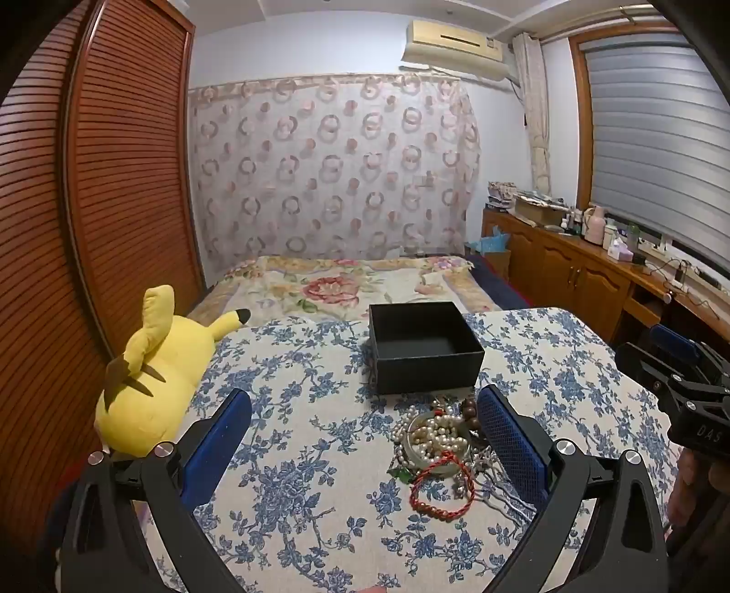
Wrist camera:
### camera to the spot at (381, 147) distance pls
roughly 1.90 meters

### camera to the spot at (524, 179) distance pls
roughly 2.07 meters

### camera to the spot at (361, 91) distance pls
roughly 1.67 meters

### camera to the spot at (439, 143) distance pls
roughly 1.90 meters

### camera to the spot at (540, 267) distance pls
roughly 1.58 meters

